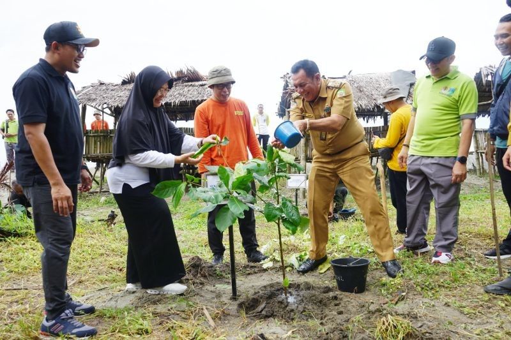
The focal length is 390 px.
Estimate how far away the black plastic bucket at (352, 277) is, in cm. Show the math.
Opposite edges: (330, 263), (369, 263)
True span ≈ 31.2 cm
Apparent span = 369 - 330 = 39 px
Distance from the camera = focal length × true span / apparent span = 390 × 31.2 / 39 = 312.0 cm
